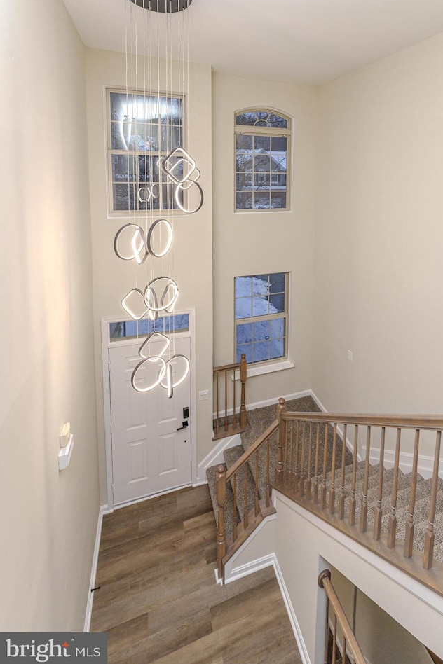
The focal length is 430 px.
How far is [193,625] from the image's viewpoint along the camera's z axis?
13.4 ft

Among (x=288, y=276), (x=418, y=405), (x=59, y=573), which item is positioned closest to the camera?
(x=59, y=573)

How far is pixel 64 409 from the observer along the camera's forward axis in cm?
313

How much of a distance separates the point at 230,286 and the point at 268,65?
268 centimetres

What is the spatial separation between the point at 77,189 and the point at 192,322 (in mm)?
2191

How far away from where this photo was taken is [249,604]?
14.2 ft

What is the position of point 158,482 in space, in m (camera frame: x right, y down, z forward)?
(-0.85, 2.02, 5.77)

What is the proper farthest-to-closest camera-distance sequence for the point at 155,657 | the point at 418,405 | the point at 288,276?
the point at 288,276 → the point at 418,405 → the point at 155,657

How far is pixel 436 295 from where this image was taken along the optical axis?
415 centimetres

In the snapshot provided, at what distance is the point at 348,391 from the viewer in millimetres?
5732

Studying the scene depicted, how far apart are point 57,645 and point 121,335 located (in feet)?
11.1

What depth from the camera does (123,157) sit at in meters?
4.93

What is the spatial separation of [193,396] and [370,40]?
172 inches

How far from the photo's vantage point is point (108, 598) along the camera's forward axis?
4.35 metres

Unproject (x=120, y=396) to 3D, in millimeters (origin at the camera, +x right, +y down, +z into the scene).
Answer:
(-1249, 796, 5342)

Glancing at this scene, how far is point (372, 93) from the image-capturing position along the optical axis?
4.82m

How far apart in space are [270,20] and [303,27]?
344 millimetres

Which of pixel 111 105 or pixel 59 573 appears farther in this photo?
pixel 111 105

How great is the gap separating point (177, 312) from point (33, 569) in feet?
11.5

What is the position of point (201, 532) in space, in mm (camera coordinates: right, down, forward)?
(-239, 2408, 5157)

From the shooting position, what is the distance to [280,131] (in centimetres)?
597

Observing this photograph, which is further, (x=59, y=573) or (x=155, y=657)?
(x=155, y=657)
